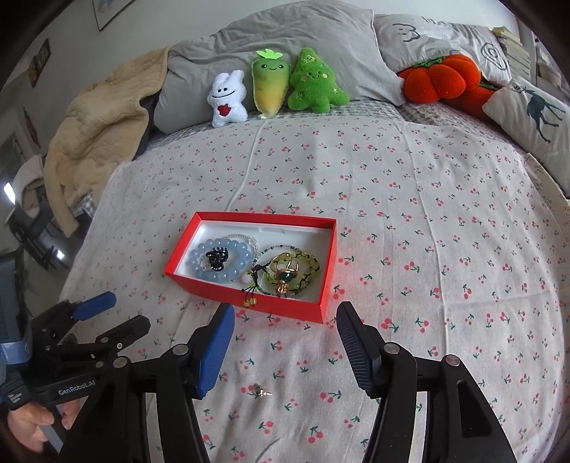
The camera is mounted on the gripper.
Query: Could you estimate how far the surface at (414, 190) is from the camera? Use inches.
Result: 11.6
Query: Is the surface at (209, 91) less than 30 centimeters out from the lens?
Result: no
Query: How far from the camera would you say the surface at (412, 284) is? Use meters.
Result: 0.213
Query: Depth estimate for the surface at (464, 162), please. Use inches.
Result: 11.0
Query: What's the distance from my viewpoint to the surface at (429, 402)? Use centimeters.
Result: 5.3
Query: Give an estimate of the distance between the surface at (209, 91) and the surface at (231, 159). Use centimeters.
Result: 38.1
